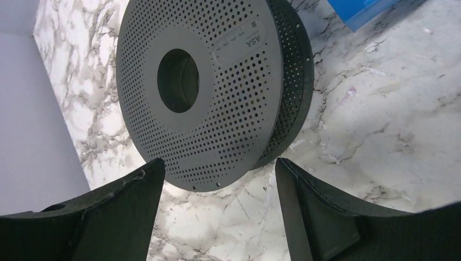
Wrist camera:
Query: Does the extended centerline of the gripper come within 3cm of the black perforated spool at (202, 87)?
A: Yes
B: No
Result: A
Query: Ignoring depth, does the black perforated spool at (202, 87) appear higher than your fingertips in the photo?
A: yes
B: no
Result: A
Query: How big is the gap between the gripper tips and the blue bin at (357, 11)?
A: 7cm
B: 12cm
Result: B
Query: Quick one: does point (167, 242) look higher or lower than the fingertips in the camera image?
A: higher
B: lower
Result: B
